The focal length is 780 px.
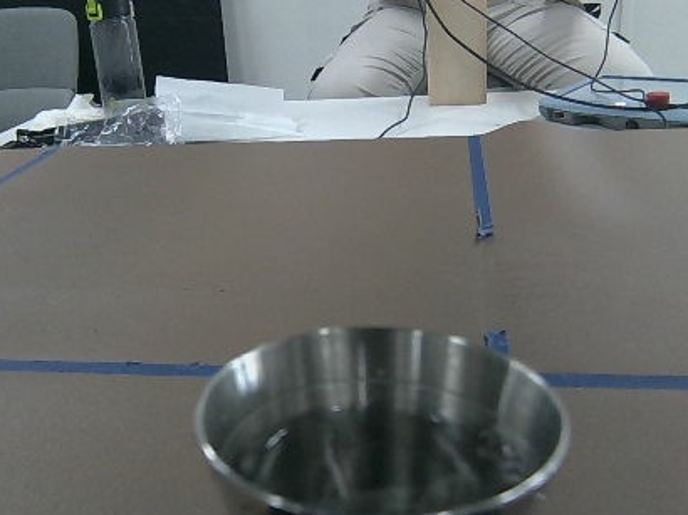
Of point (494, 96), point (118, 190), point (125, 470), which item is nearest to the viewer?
point (125, 470)

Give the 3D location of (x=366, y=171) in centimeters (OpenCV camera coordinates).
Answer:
(1.8, -6.7, 61.2)

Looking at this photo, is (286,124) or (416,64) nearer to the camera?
(286,124)

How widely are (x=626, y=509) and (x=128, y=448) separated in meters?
0.178

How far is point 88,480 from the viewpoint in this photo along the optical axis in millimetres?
284

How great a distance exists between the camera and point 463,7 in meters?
1.228

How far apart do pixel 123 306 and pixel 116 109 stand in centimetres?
84.0

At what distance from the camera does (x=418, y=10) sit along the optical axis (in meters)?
1.633

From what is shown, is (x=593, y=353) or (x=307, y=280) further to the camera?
(x=307, y=280)

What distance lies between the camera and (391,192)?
0.566 metres

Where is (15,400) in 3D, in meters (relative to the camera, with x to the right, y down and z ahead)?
(-0.143, 0.062, 0.336)

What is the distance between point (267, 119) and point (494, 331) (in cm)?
85.7

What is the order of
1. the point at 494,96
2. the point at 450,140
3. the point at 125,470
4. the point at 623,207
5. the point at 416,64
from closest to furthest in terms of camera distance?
1. the point at 125,470
2. the point at 623,207
3. the point at 450,140
4. the point at 494,96
5. the point at 416,64

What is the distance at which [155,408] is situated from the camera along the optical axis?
1.063ft

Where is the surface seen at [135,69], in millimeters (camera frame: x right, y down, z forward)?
(-319, -287, 1169)

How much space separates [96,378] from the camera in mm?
349

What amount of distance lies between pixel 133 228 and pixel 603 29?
1.217m

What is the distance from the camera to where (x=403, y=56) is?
1.492 metres

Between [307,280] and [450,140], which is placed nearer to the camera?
[307,280]

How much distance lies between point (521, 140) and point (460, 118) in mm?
548

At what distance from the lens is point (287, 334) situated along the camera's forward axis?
0.380 meters

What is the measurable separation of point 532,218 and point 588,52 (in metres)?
1.057

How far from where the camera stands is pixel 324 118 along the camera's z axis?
1261 mm
